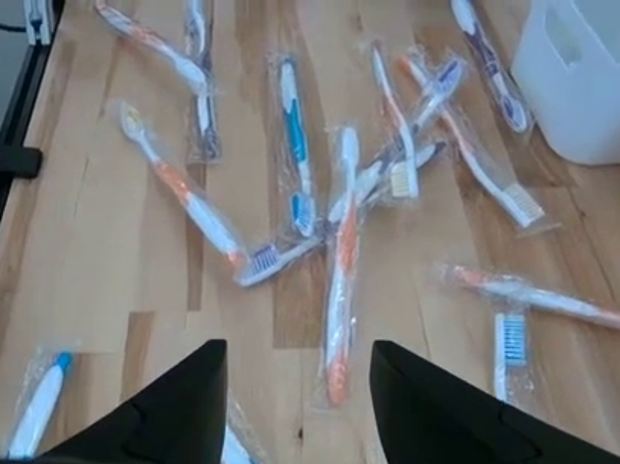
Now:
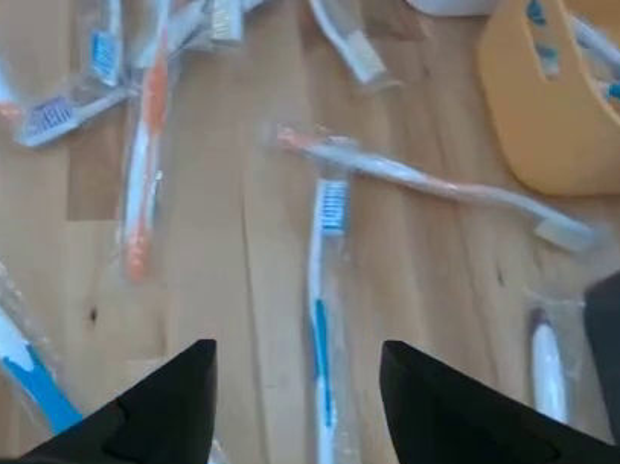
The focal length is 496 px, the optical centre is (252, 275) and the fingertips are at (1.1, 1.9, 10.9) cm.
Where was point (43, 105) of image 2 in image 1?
[257, 253]
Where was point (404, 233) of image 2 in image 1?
[585, 364]
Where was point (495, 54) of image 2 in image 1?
out of view
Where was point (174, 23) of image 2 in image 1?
[358, 184]
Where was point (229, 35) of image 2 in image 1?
[408, 193]
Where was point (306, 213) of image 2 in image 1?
[488, 344]
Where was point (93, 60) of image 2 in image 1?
[295, 216]
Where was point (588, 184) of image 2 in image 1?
out of view
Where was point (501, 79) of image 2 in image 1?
out of view
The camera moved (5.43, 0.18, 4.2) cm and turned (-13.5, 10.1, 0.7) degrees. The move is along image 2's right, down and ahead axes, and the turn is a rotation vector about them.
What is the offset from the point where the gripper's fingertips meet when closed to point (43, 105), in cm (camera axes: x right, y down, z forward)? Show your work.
Match in image 1: (257, 253)
Lens distortion: small
With the camera's turn undone = (257, 253) rotated by (13.5, -10.1, -0.7) degrees = (166, 131)
Parallax in x = 166 - 43 = 123 px
Pixels from centre = 166 - 252 = -86 px
Depth = (focal length * move right - pixels from centre * move ahead) / parallax = (496 * 5.43 - (-86) * 4.2) / 123 = (2693.28 - (-361.2)) / 123 = 3054.48 / 123 = 24.8 cm
Right of the camera ≈ -10.6 cm
Down from the camera ≈ -8.6 cm
From the fingertips = (right, down, depth) - fingertips = (-10.6, -8.6, 24.8) - (1.1, 1.9, 10.9) = (-11.7, -10.5, 13.9) cm
Is that point where the fingertips would close? no
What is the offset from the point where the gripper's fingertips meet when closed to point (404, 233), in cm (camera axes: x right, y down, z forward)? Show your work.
Match in image 1: (585, 364)
Lens distortion: small
With the camera's turn undone = (585, 364) rotated by (13.5, -10.1, -0.7) degrees = (468, 240)
Parallax in x = 468 - 404 = 64 px
Pixels from centre = 468 - 252 = 216 px
Depth = (focal length * move right - pixels from centre * move ahead) / parallax = (496 * 5.43 - 216 * 4.2) / 64 = (2693.28 - 907.2) / 64 = 1786.08 / 64 = 27.9 cm
Right of the camera = (x - centre x) * depth / focal length = (404 - 252) * 27.9 / 496 = 8.6 cm
Down from the camera = (y - centre y) * depth / focal length = (233 - 275) * 27.9 / 496 = -2.4 cm
From the fingertips = (right, down, depth) - fingertips = (8.6, -2.4, 27.9) - (1.1, 1.9, 10.9) = (7.5, -4.3, 17.0) cm
Is that point where the fingertips would close? no
